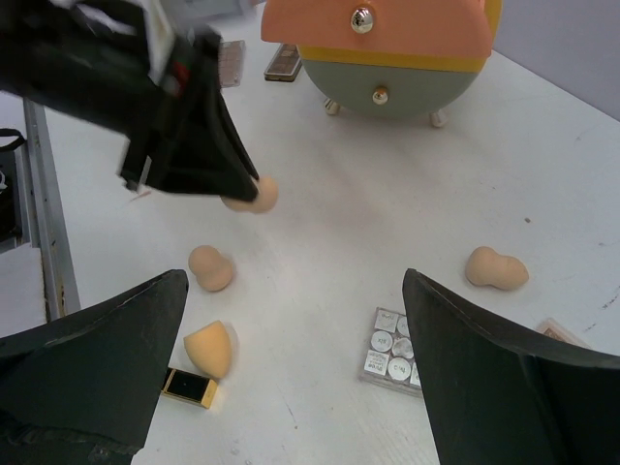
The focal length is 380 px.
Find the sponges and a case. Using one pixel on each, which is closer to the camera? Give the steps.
Sponges: at (210, 267), depth ≈ 38.3 cm
Case: at (189, 387), depth ≈ 33.3 cm
Depths: 33.3 < 38.3
Closer: case
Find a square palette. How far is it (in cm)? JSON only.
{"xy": [391, 353], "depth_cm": 34.5}
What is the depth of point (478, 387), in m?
0.086
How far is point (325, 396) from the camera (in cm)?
33.8
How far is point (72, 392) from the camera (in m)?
0.079
